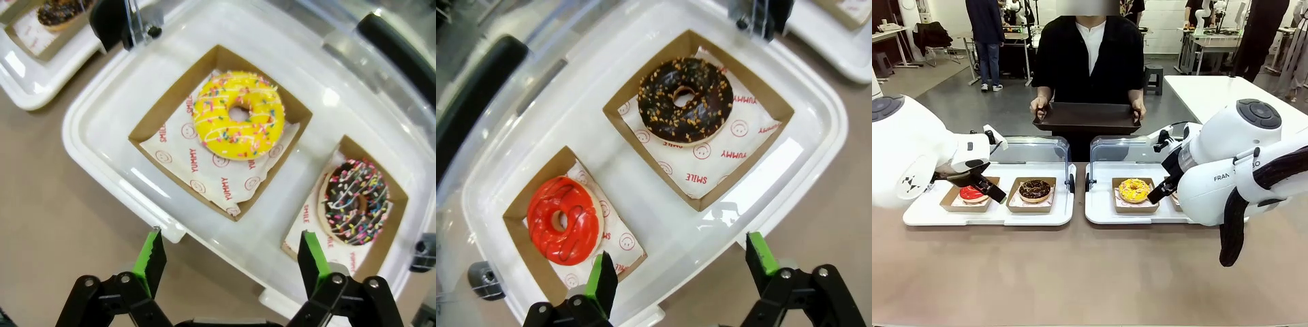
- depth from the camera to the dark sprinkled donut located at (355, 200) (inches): 9
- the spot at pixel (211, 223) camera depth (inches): 10
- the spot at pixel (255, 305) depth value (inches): 9
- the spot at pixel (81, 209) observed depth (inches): 9
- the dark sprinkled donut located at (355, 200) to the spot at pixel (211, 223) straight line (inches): 6
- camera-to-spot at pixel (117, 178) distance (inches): 9
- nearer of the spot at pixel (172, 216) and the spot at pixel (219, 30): spot at pixel (172, 216)
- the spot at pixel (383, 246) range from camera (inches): 9
